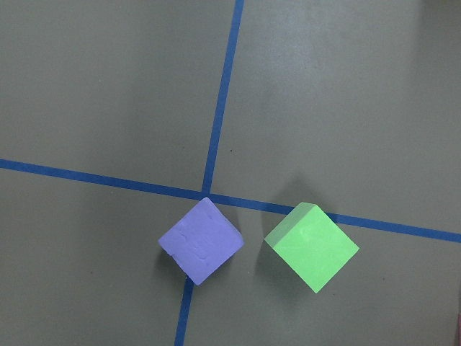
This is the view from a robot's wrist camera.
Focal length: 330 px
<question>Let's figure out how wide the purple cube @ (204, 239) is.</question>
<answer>roughly 6.3 cm</answer>
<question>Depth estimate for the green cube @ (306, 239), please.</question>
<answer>roughly 31.8 cm</answer>
